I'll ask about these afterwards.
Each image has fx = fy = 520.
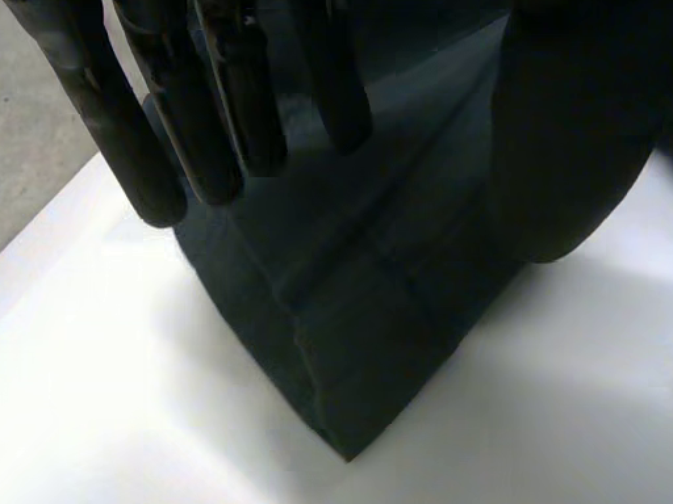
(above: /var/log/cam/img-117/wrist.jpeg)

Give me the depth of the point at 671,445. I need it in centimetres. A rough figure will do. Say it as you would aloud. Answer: fifteen centimetres
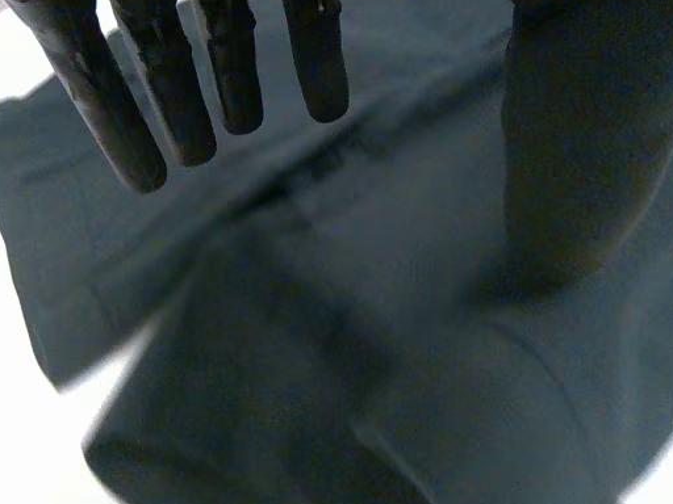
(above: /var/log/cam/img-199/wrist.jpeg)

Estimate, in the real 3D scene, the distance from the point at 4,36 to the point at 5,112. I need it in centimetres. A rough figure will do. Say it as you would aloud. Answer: fourteen centimetres
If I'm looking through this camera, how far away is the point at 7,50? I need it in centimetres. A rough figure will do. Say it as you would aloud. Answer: fifty-one centimetres
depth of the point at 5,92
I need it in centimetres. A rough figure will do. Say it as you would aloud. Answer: forty-seven centimetres
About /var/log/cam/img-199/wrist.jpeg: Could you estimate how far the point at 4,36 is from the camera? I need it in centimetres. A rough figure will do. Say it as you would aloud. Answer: fifty-three centimetres
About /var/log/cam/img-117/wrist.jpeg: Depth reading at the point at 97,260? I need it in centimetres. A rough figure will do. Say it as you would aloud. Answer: thirty-six centimetres
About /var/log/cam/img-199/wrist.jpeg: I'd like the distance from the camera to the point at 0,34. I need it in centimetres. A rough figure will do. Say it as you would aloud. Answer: fifty-three centimetres
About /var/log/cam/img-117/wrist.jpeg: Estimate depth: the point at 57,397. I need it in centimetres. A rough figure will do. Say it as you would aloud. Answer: twenty-eight centimetres
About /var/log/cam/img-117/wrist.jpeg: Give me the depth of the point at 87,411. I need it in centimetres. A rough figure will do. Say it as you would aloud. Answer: twenty-seven centimetres
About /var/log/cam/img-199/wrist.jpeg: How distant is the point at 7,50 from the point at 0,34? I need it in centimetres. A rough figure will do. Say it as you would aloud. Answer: four centimetres
